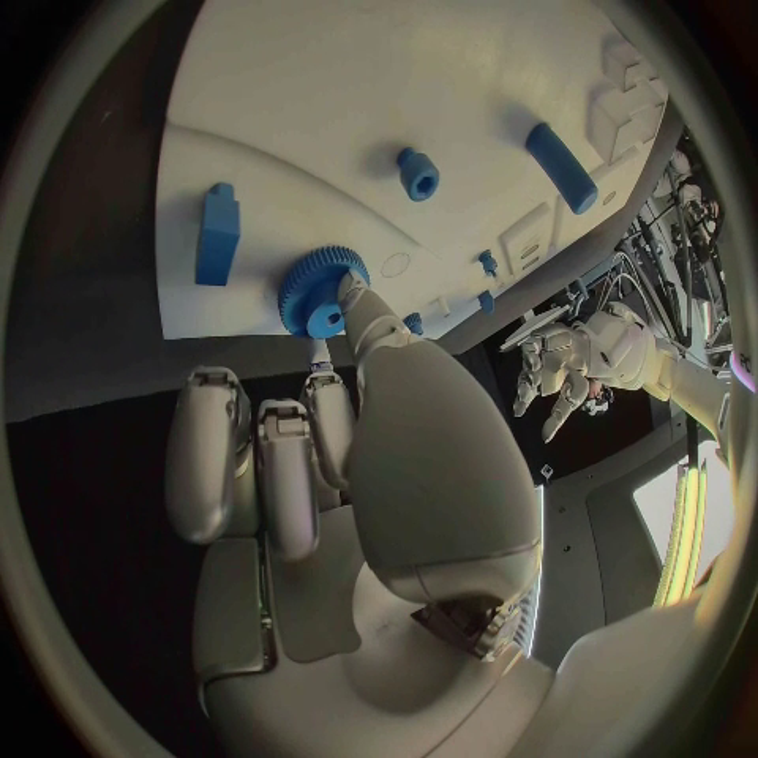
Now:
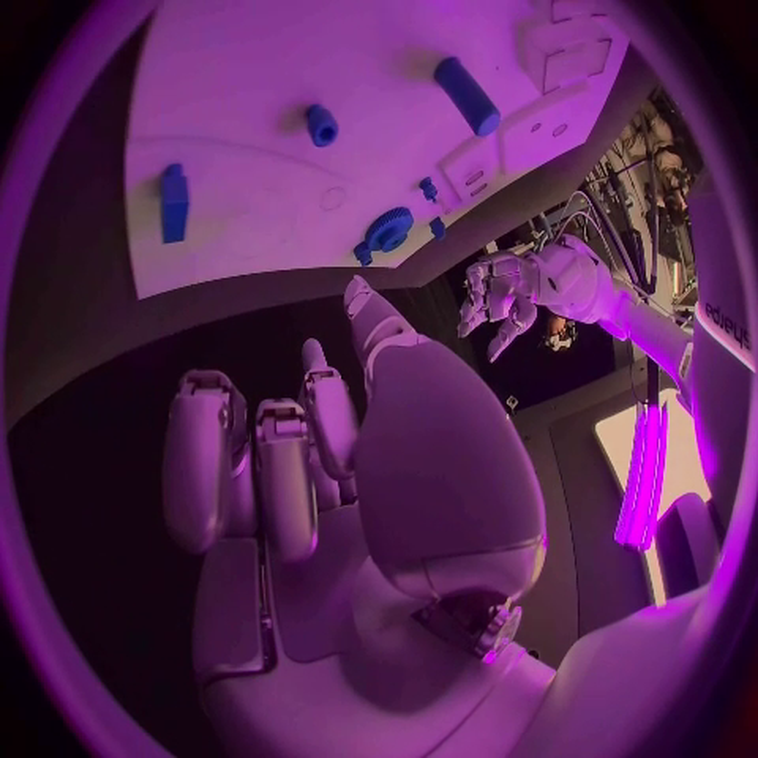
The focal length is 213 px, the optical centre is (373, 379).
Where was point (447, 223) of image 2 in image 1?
[495, 295]
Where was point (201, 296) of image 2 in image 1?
[238, 349]
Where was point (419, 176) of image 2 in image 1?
[481, 248]
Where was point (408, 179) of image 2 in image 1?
[471, 250]
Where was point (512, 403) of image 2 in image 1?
[547, 472]
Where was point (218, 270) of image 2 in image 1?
[260, 327]
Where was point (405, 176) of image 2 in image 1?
[469, 247]
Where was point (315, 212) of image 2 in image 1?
[374, 278]
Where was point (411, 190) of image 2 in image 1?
[471, 262]
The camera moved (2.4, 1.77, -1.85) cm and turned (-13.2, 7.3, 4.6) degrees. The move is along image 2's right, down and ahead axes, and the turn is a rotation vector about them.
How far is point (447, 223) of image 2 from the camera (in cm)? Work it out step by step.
Same point in image 1: (495, 295)
Lens distortion: too large to triangulate
Estimated depth ≈ 30.4 cm
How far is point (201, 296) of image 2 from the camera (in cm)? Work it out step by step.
Same point in image 1: (238, 349)
Lens distortion: too large to triangulate
Estimated depth ≈ 15.3 cm
